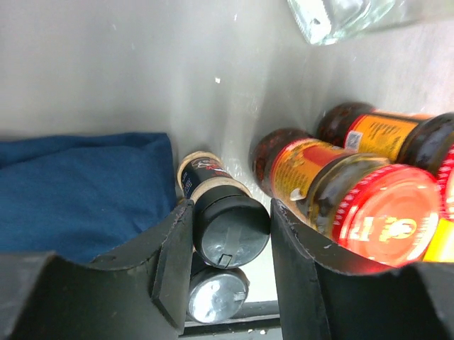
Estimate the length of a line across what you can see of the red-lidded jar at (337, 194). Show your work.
True size ≈ 13.9 cm
Endpoints: (252, 166), (436, 227)
Apparent size = √((436 - 252)² + (227 - 166)²) = 194 px
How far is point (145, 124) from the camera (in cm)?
22.0
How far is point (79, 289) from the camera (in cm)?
4.5
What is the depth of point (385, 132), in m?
0.195
